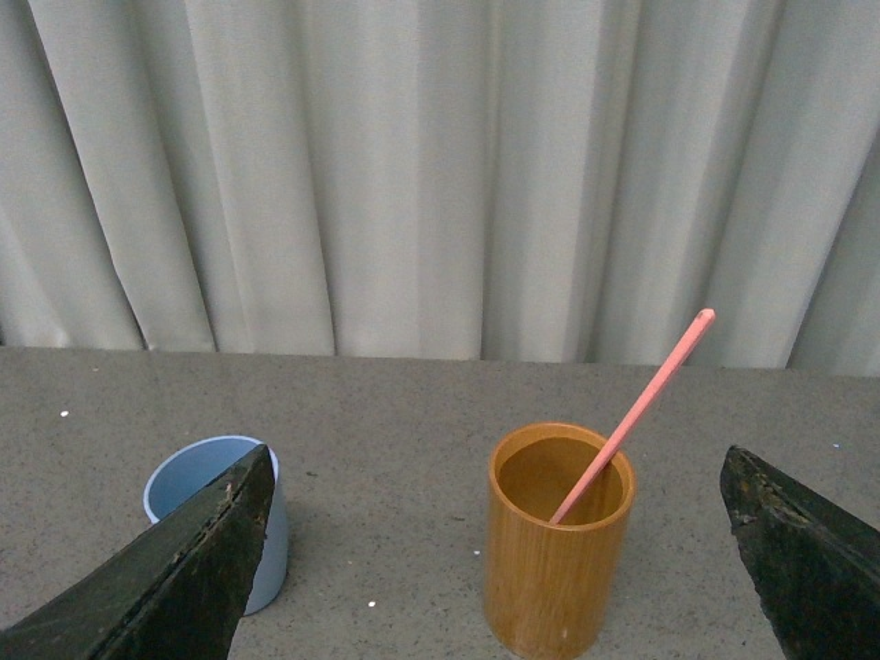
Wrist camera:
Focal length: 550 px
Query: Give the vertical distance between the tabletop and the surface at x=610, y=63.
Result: around 310 mm
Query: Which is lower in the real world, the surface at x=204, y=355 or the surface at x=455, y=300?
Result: the surface at x=204, y=355
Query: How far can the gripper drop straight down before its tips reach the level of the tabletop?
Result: around 285 mm
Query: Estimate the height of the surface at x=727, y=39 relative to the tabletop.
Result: around 330 mm
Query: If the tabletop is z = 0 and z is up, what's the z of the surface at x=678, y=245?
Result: around 140 mm
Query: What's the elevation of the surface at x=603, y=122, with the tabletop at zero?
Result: around 260 mm
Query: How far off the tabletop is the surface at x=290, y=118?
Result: around 265 mm
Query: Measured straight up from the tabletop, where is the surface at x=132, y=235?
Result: around 154 mm
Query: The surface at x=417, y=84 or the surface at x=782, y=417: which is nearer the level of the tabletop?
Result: the surface at x=782, y=417
